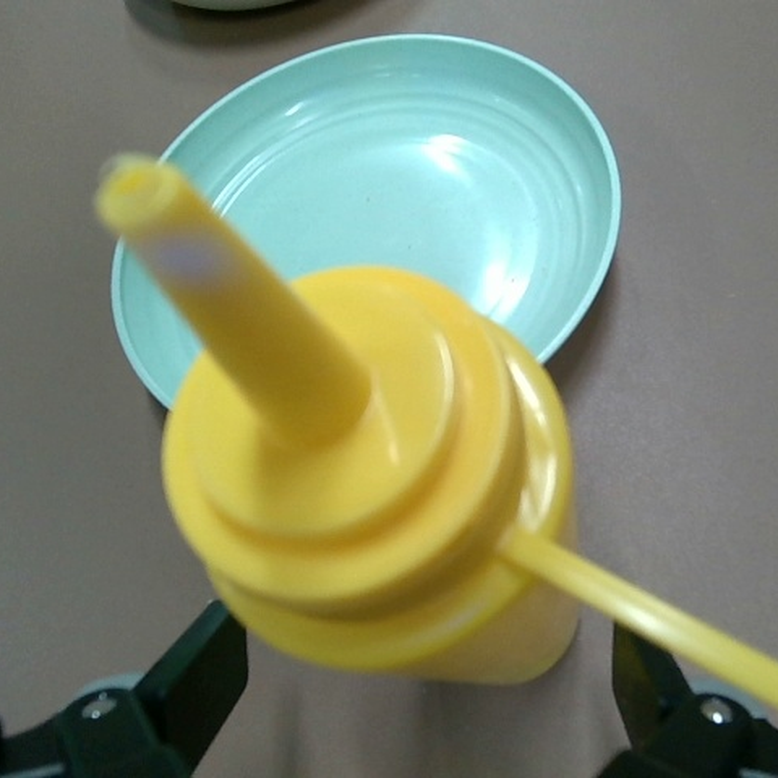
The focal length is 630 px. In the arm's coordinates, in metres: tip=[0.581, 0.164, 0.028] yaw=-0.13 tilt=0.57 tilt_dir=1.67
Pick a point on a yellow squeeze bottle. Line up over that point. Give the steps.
Yellow squeeze bottle: at (370, 470)
Spot straight below the gripper: (436, 619)
Error right in the image ~ 0.018 m, after correcting for the viewing angle (in raw pixels, the point is left of the landing spot)
Error up in the image ~ 0.002 m
Image right, in the arm's axes = (cos(yaw), sin(yaw)) = (cos(-0.13), sin(-0.13)) = (0.992, -0.130)
Image up, in the arm's axes = (-sin(yaw), cos(yaw)) = (0.130, 0.992)
Move = error right * image right + error up * image up = 0.018 * (0.992, -0.130) + 0.002 * (0.130, 0.992) = (0.018, 0.000) m
Goal = tip + move = (0.581, 0.164) + (0.018, 0.000) = (0.599, 0.164) m
Distance to move = sqrt(0.018**2 + 0.000**2) = 0.018 m
Already lined up (within 0.02 m)? 0.018 < 0.02, so yes
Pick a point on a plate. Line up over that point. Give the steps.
Plate: at (438, 158)
Spot straight below the gripper: (436, 619)
Error right in the image ~ -0.007 m
Error up in the image ~ 0.194 m
Image right, in the arm's axes = (cos(yaw), sin(yaw)) = (cos(-0.13), sin(-0.13)) = (0.992, -0.130)
Image up, in the arm's axes = (-sin(yaw), cos(yaw)) = (0.130, 0.992)
Move = error right * image right + error up * image up = -0.007 * (0.992, -0.130) + 0.194 * (0.130, 0.992) = (0.018, 0.193) m
Goal = tip + move = (0.581, 0.164) + (0.018, 0.193) = (0.599, 0.357) m
Distance to move = sqrt(0.018**2 + 0.193**2) = 0.194 m
Already lined up (within 0.02 m)? 0.194 >= 0.02, so no
